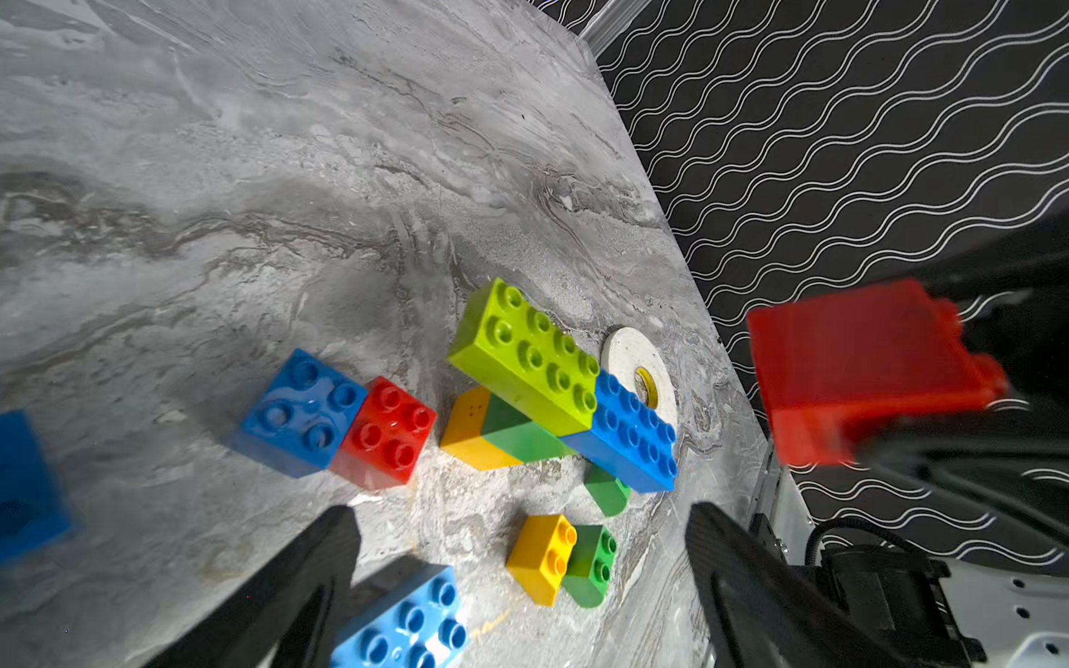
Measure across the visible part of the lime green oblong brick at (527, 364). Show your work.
Real size ≈ 3.4 cm
Edges: (503, 400), (555, 327)
Apparent size = √((555 - 503)² + (400 - 327)²) = 90 px
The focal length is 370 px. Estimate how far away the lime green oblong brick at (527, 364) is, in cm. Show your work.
Depth = focal length × real size / apparent size = 370 × 3.4 / 90 = 14.0 cm
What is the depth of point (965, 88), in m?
0.435
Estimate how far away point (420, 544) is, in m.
0.186
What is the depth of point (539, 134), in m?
0.423
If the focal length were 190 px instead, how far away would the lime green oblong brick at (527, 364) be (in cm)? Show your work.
Depth = focal length × real size / apparent size = 190 × 3.4 / 90 = 7.2 cm
